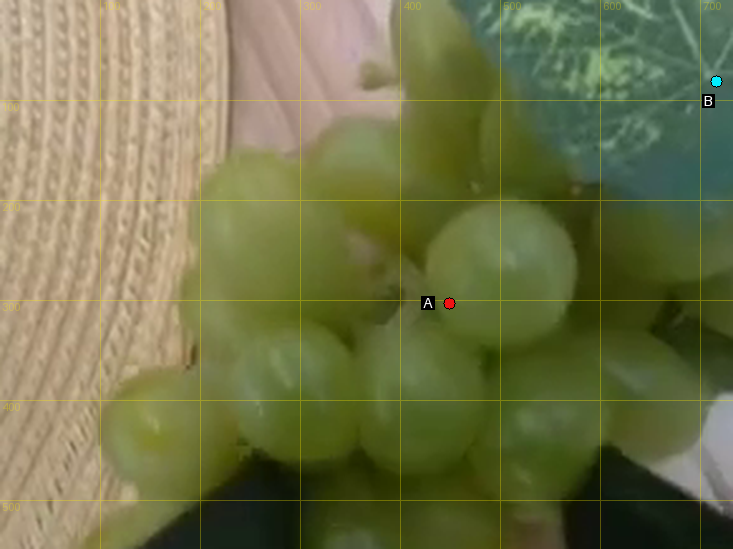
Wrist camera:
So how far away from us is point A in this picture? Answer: Maybe 95 millimeters.
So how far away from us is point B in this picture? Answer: 83 millimeters.
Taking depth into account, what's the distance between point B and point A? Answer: About 36 millimeters apart.
